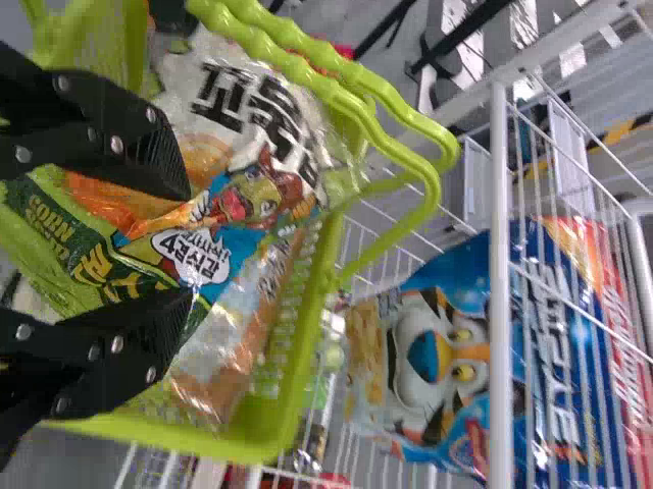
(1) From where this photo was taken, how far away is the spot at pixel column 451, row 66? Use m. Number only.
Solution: 2.25
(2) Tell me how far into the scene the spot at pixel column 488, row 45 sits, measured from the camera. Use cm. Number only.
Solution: 274
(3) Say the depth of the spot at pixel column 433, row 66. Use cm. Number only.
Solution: 218
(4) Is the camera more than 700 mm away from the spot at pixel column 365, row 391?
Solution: no
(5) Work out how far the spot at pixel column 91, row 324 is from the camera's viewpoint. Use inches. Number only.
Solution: 5
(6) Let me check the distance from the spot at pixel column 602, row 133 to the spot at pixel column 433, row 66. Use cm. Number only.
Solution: 90
